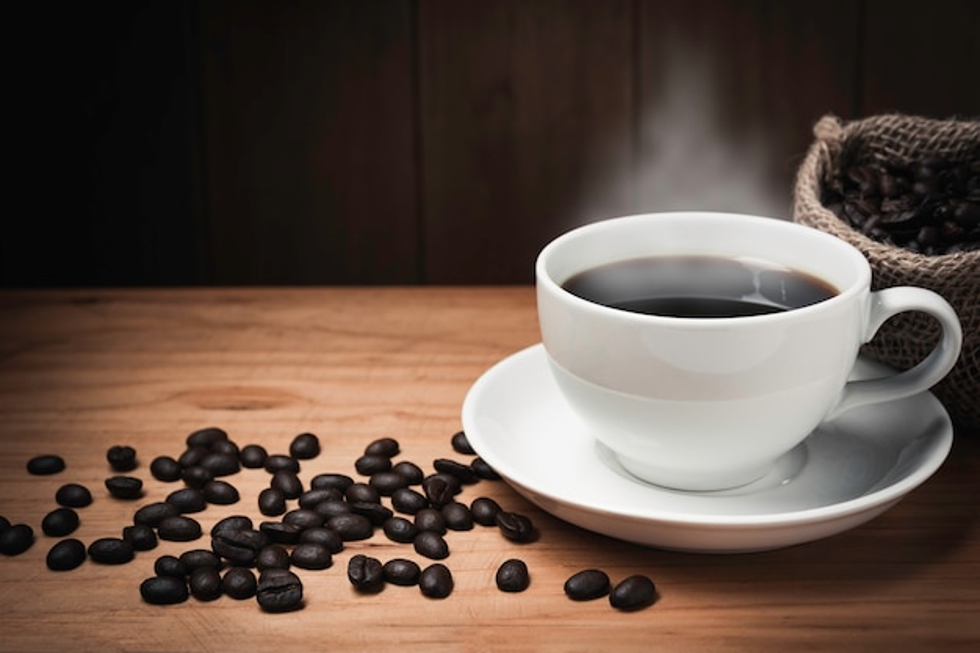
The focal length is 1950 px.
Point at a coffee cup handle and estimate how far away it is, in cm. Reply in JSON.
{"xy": [921, 370], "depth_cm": 60.2}
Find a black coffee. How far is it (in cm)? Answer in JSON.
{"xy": [700, 287], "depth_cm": 62.8}
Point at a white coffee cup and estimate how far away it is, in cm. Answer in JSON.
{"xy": [720, 362], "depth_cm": 56.3}
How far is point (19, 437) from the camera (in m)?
0.681
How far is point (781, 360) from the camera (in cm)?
56.6
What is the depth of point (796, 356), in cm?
56.7
